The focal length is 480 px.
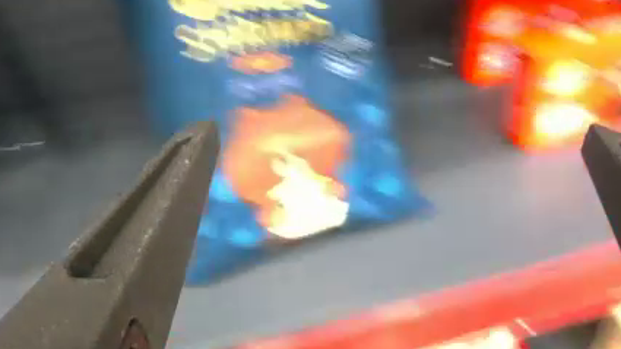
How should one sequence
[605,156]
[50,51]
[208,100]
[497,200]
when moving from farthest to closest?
1. [50,51]
2. [497,200]
3. [208,100]
4. [605,156]

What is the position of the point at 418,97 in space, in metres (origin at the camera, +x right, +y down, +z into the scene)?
(0.121, -0.088, 0.526)

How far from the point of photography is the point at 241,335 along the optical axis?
33.8 cm

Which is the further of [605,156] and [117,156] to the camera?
[117,156]

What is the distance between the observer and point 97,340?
0.069m

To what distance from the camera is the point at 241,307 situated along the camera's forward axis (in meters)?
0.355

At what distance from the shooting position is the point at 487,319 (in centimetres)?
34.5

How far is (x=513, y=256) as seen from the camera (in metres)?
0.346

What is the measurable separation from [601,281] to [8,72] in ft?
1.820

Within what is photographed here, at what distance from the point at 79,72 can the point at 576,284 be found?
486 mm

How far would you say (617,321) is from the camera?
0.584m

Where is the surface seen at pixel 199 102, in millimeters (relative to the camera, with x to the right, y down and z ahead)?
(-70, -46, 313)

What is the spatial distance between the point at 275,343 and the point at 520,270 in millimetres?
181

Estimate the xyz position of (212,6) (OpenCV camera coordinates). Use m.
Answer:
(-0.061, -0.106, 0.304)

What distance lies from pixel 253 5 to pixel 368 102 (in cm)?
10.5

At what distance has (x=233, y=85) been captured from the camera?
31.1 cm

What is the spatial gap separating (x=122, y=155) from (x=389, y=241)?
0.310 metres

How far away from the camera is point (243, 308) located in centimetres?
35.3

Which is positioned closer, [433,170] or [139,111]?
[433,170]

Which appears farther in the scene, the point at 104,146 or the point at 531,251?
the point at 104,146

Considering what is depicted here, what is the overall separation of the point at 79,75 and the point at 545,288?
46.4 cm

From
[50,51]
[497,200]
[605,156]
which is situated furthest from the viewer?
[50,51]

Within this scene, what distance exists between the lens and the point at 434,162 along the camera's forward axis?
0.439m
